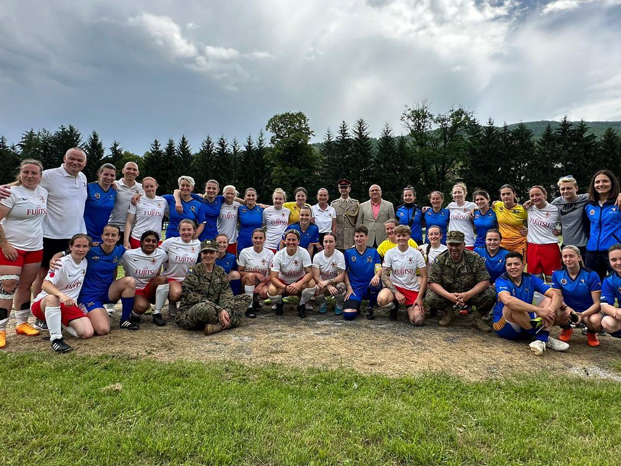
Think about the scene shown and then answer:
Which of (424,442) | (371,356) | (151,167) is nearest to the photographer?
(424,442)

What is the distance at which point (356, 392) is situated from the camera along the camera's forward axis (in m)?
3.29

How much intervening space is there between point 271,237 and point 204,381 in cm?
407

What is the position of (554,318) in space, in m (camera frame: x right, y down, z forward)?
(3.18, 1.11, 4.58)

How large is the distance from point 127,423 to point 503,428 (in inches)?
110

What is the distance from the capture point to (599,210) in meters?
5.16

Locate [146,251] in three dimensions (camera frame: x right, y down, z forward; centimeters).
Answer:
(-256, 28, 587)

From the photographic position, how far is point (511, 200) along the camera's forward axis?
6.31 metres

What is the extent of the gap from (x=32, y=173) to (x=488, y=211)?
23.0ft

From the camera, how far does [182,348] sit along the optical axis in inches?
182

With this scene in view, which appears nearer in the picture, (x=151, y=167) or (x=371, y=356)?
(x=371, y=356)

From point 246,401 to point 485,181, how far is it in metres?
40.7

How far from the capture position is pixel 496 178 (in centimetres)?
3857

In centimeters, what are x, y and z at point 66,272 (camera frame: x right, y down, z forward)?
(-311, 49, 486)

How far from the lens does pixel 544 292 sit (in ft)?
15.9

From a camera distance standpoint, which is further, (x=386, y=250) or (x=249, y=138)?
(x=249, y=138)

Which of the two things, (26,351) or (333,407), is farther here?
(26,351)

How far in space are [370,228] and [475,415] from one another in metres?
5.11

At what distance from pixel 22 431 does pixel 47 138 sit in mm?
56409

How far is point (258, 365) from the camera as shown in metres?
4.01

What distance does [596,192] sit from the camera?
5.24m

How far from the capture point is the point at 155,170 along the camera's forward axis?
45.1m

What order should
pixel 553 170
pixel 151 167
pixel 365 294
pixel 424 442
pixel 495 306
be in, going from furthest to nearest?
1. pixel 151 167
2. pixel 553 170
3. pixel 365 294
4. pixel 495 306
5. pixel 424 442
